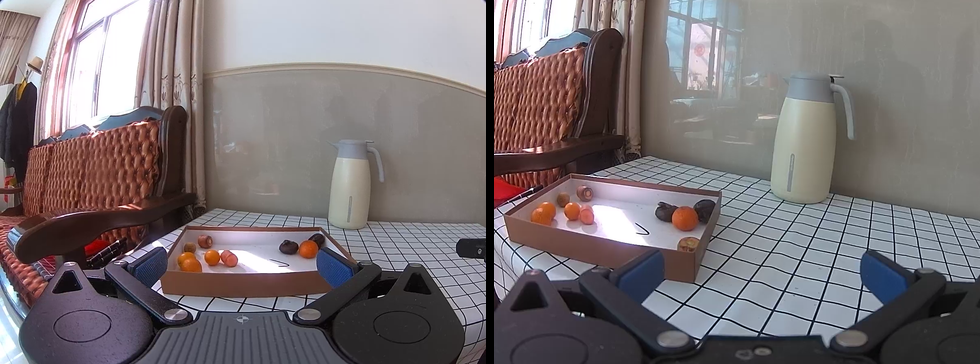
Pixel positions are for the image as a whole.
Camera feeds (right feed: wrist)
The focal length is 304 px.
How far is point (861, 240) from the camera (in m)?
0.497
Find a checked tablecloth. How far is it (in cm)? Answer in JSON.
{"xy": [851, 250], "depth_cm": 46.3}
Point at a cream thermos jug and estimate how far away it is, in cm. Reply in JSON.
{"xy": [806, 140], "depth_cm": 59.6}
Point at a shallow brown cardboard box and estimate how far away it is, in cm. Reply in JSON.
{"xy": [608, 250], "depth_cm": 34.2}
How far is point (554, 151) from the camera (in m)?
0.617
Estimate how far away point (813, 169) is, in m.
0.611
